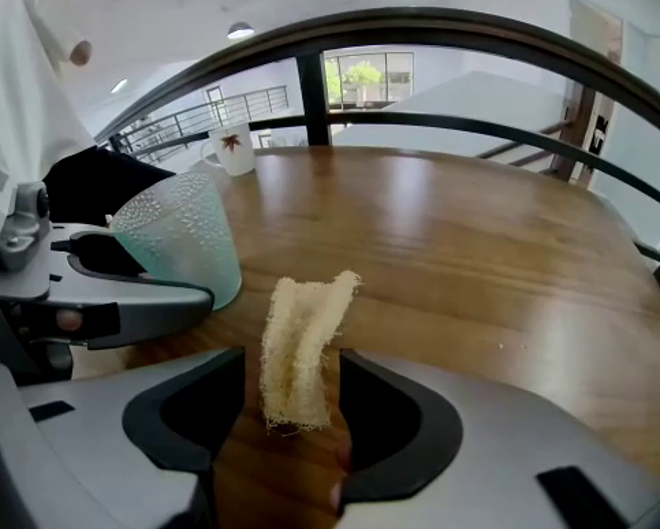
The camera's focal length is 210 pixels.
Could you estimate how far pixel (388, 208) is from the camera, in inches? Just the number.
9.7
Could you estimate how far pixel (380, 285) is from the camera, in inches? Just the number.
6.7
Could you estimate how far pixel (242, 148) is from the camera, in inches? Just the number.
12.6
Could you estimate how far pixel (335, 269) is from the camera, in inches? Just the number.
7.2
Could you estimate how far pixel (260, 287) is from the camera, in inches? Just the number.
6.8
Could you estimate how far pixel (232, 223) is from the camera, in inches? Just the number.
9.6
